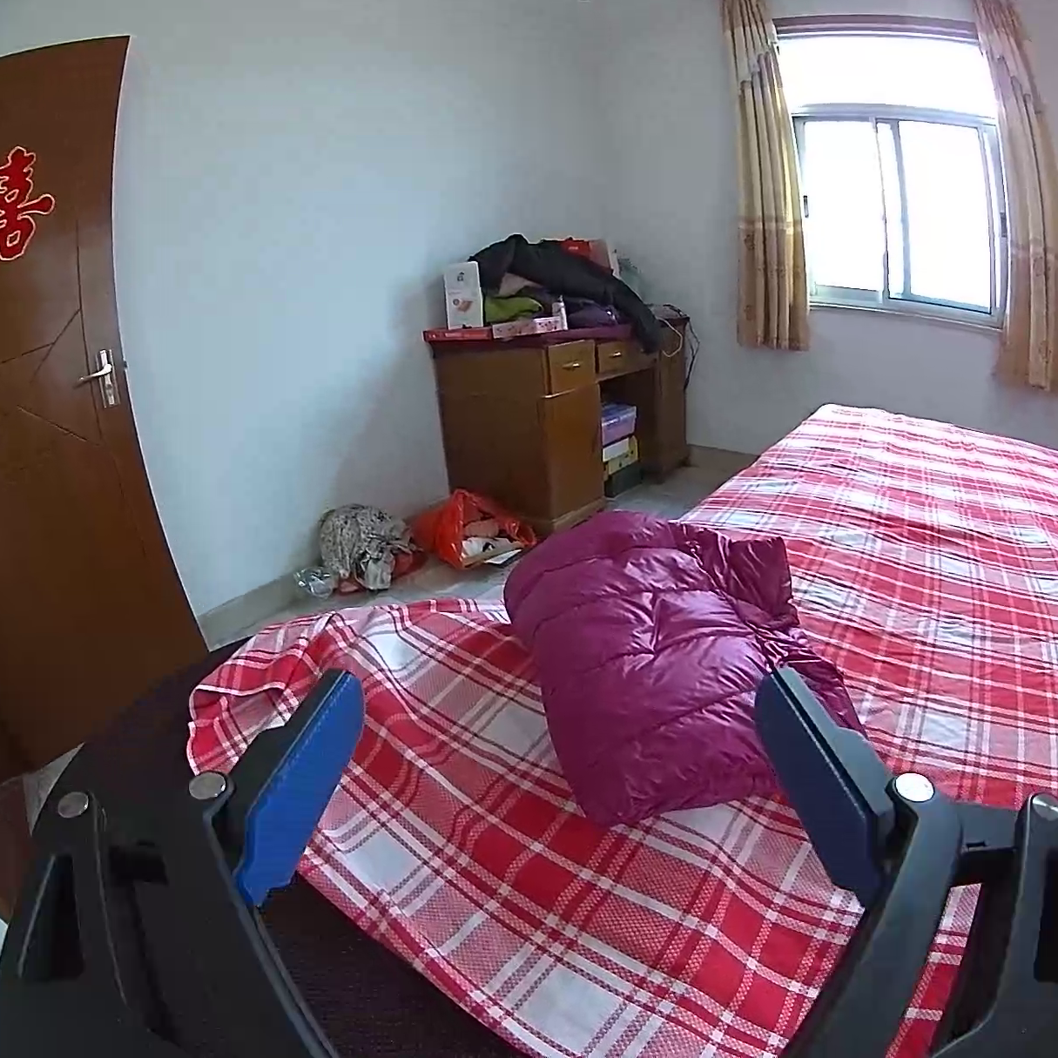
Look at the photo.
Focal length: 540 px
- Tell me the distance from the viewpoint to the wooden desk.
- 1.82 m
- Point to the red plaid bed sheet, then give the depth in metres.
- (945,587), 0.54 m
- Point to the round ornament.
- round ornament not visible
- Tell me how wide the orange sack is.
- 0.35 m
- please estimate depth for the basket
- no basket visible
